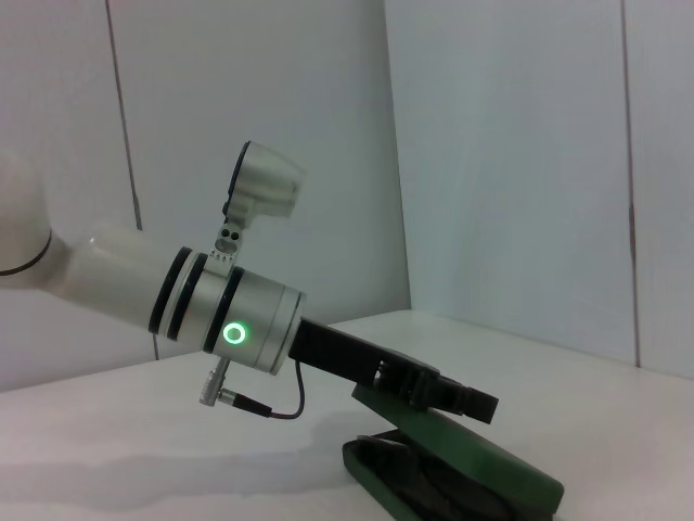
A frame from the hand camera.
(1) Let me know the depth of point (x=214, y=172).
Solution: Point (x=214, y=172) has a depth from the camera of 894 millimeters.
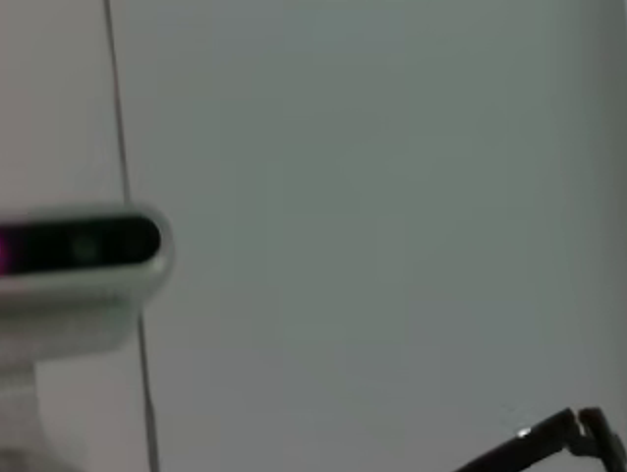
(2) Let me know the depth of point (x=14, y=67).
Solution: Point (x=14, y=67) has a depth from the camera of 789 millimeters.
